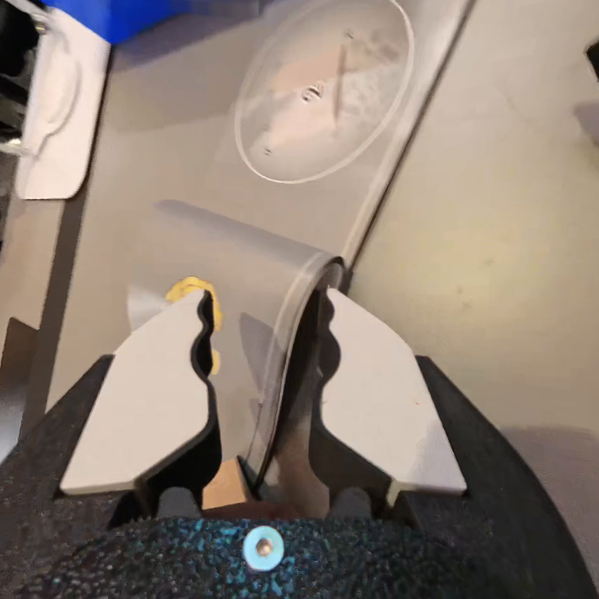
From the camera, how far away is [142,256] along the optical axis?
0.20 m

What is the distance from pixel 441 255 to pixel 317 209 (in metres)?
0.07

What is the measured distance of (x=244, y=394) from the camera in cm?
18.3

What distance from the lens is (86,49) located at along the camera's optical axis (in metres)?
0.34

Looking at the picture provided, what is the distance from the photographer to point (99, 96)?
32.0cm

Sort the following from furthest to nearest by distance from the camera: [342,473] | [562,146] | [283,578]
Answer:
[562,146] → [342,473] → [283,578]

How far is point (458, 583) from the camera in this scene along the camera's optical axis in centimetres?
4.5

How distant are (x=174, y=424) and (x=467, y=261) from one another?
138mm

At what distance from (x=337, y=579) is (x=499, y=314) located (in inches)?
5.14

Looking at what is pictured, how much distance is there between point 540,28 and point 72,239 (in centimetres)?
37.1

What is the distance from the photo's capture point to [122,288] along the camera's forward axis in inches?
10.67

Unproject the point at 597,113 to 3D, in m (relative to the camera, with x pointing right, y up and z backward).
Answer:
(0.110, 0.069, -0.143)

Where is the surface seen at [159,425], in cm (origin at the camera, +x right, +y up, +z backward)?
(-3.0, -2.7, -6.7)

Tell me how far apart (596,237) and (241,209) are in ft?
0.56

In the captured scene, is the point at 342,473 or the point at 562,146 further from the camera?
the point at 562,146

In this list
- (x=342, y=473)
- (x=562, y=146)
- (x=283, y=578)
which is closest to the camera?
(x=283, y=578)

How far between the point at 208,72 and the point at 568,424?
11.67 inches

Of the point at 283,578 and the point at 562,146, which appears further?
the point at 562,146

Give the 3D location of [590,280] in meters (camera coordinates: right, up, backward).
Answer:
(0.105, 0.006, -0.135)

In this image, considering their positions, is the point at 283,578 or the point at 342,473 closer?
the point at 283,578

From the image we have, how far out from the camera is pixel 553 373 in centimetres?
13.5

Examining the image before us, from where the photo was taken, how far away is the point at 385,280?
17.0 cm

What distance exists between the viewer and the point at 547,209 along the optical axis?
0.14 m
